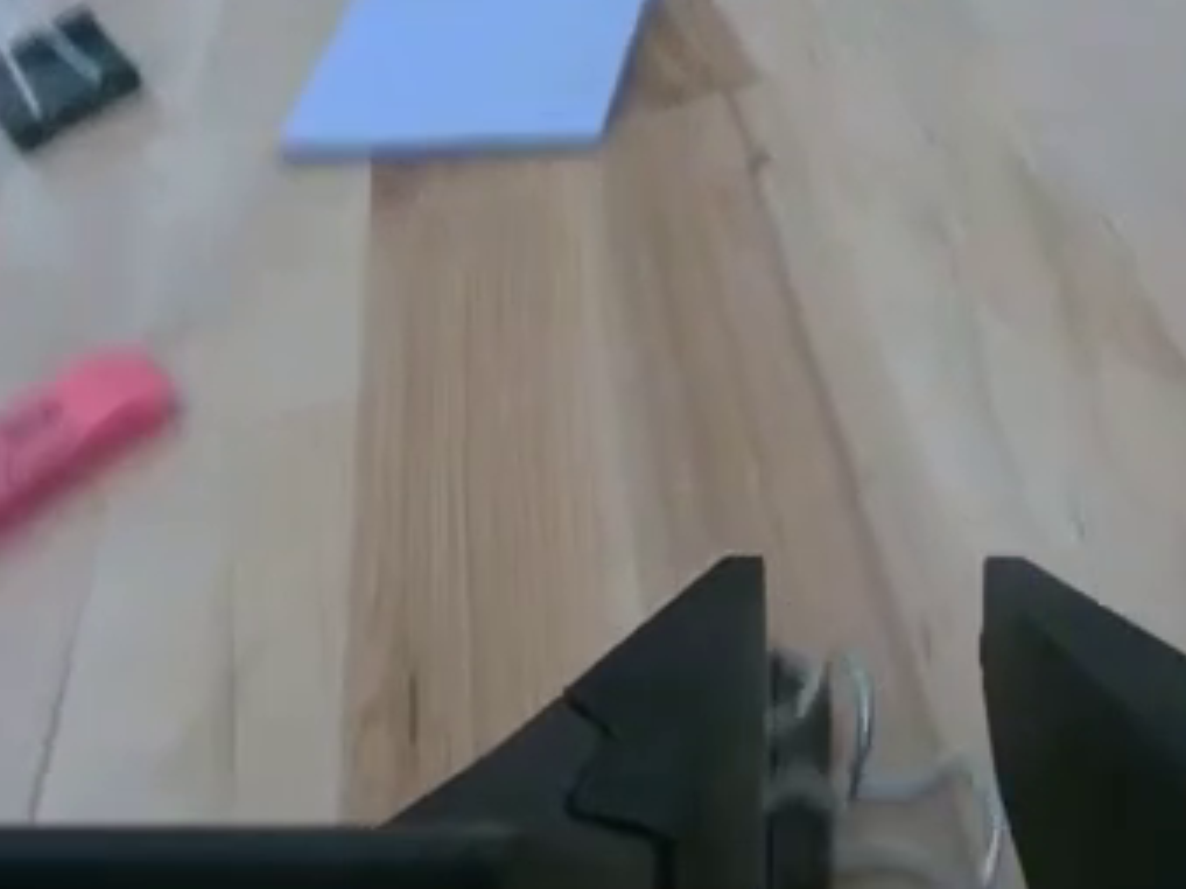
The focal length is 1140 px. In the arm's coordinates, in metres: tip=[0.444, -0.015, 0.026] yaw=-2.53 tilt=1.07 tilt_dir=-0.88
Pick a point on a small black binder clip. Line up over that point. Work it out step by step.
Small black binder clip: pixel (816, 782)
Spot straight below the gripper: (899, 762)
Gap right in the picture ~ -0.010 m
Gap up in the picture ~ -0.004 m
Picture right, in the arm's axes = (cos(yaw), sin(yaw)) = (cos(-2.53), sin(-2.53)) = (-0.819, -0.574)
Picture up, in the arm's axes = (-sin(yaw), cos(yaw)) = (0.574, -0.819)
Move = gap right * picture right + gap up * picture up = -0.010 * (-0.819, -0.574) + (-0.004) * (0.574, -0.819) = (0.006, 0.009) m
New position = tip + move = (0.444, -0.015) + (0.006, 0.009) = (0.450, -0.006) m
Distance to move = sqrt(0.006**2 + 0.009**2) = 0.011 m
Lined up before the move (within 0.02 m)? 0.011 < 0.02, so yes
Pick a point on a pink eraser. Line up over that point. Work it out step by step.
Pink eraser: pixel (15, 453)
Spot straight below the gripper: (899, 762)
Gap right in the picture ~ -0.145 m
Gap up in the picture ~ 0.059 m
Picture right, in the arm's axes = (cos(yaw), sin(yaw)) = (cos(-2.53), sin(-2.53)) = (-0.819, -0.574)
Picture up, in the arm's axes = (-sin(yaw), cos(yaw)) = (0.574, -0.819)
Move = gap right * picture right + gap up * picture up = -0.145 * (-0.819, -0.574) + 0.059 * (0.574, -0.819) = (0.153, 0.035) m
New position = tip + move = (0.444, -0.015) + (0.153, 0.035) = (0.597, 0.020) m
Distance to move = sqrt(0.153**2 + 0.035**2) = 0.157 m
Lined up before the move (within 0.02 m)? 0.157 >= 0.02, so no
